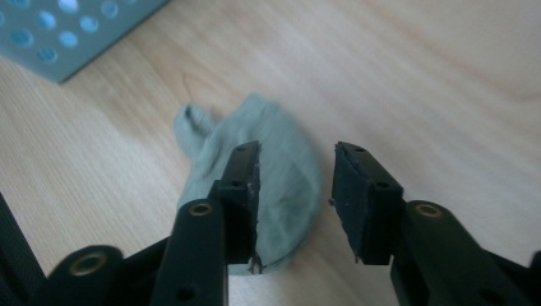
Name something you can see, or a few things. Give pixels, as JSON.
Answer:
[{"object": "green sock", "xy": [281, 172]}]

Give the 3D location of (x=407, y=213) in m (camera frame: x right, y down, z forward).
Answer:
(0.034, 0.015, 0.069)

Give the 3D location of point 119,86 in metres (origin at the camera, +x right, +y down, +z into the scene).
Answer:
(-0.095, -0.042, 0.175)

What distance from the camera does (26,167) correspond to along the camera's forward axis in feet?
0.541

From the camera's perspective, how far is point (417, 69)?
0.511ft

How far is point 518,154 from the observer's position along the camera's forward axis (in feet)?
0.449

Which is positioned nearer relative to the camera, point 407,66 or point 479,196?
point 479,196

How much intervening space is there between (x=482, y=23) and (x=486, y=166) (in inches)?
3.40

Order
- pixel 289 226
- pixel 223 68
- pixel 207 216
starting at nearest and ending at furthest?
pixel 207 216 < pixel 289 226 < pixel 223 68

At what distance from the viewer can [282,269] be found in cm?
13.3

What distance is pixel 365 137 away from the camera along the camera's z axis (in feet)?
0.485

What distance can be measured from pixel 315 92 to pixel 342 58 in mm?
27

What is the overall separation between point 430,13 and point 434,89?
0.169 ft

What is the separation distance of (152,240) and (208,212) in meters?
0.093

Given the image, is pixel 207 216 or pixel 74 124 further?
pixel 74 124

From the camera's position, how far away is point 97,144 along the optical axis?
0.539 ft

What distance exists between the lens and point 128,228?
147mm

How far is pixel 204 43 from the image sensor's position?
0.579 feet
